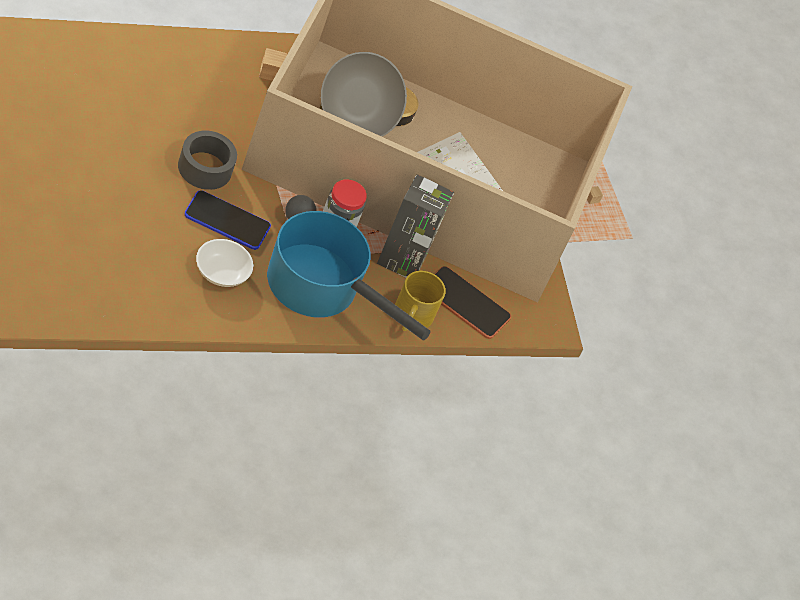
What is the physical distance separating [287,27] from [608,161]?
865 mm

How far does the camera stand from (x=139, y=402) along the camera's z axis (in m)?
5.26

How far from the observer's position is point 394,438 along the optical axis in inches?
211.79

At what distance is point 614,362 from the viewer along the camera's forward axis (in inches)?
223.58

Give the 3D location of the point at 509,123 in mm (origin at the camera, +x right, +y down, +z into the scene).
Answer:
(213, -344, 4749)

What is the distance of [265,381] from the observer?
211.86 inches

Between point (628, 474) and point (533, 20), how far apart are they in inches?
54.88

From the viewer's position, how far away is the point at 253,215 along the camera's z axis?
174.80 inches

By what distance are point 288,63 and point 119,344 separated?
1.991 feet

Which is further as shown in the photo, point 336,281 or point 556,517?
point 556,517

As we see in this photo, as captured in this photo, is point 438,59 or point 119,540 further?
point 119,540

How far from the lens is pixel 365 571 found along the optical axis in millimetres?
5149

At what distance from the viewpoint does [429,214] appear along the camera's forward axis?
4317 mm

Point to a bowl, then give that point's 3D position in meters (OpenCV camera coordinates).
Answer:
(224, 262), at (-0.314, -0.067, 4.361)

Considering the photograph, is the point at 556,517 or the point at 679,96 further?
the point at 679,96

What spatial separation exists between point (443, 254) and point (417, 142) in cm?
28.0

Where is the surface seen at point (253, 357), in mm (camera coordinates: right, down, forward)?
(-325, 128, 5413)

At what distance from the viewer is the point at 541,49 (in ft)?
15.06
